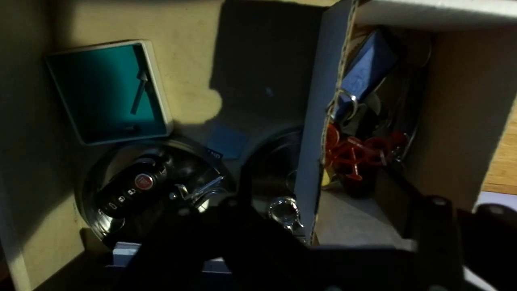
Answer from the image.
The longest visible dimension of the car key is 7.6cm.
Width-wise, the car key comes in at 3.4cm.
From the image, the width of the small teal-lined box is estimated at 7.4cm.
The car key seen at (137, 186) and the small teal-lined box seen at (109, 93) sit about 7.7cm from each other.
Looking through the camera, the car key is about 24.3cm away.
